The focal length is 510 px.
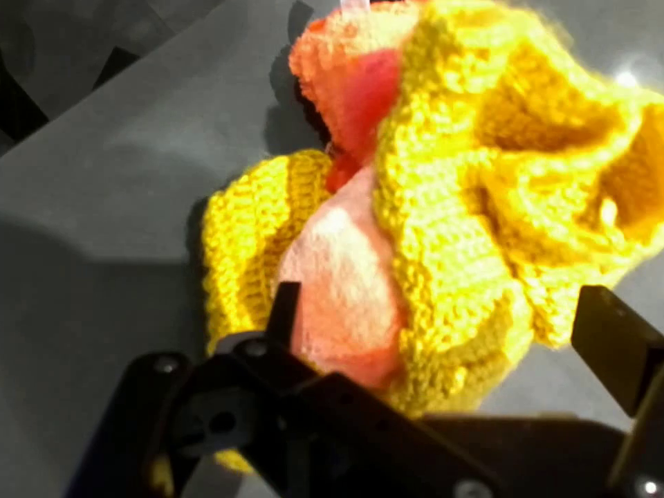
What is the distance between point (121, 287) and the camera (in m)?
0.24

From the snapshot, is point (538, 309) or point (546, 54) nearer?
point (546, 54)

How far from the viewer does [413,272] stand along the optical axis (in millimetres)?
161

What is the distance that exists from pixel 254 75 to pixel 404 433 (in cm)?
22.8

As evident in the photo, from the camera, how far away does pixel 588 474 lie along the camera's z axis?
81mm

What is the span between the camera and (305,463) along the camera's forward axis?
97 mm

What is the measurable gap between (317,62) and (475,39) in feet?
0.32

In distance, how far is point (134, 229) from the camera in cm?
24.6

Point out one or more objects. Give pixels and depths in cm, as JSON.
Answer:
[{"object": "soft plush toy", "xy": [340, 290], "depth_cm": 17.0}]

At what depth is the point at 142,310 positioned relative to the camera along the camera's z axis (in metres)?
0.24

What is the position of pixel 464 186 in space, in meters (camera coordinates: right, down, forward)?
(0.045, -0.021, 0.171)

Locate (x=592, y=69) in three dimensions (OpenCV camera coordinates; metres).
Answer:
(0.157, -0.108, 0.302)

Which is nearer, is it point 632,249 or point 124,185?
point 632,249

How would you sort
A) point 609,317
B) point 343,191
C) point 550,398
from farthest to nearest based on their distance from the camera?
point 550,398, point 343,191, point 609,317

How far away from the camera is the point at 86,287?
238 millimetres

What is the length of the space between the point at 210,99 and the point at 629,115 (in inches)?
7.53

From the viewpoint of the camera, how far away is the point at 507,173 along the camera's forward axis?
163 millimetres

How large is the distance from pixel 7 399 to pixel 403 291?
18.2 cm
